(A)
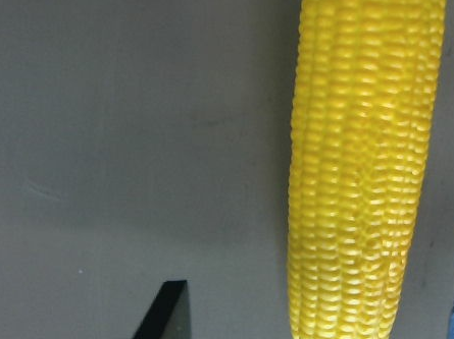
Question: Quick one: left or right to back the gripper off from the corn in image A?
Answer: left

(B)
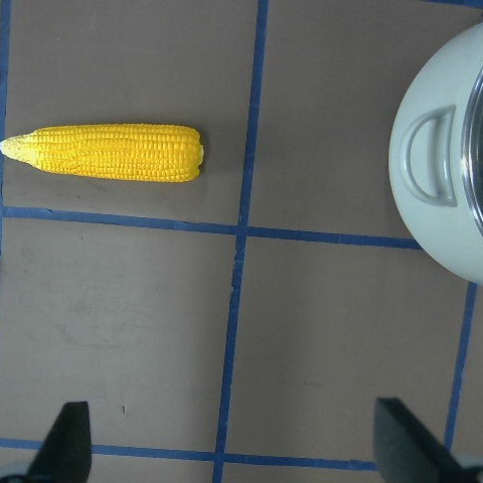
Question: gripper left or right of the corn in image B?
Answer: right

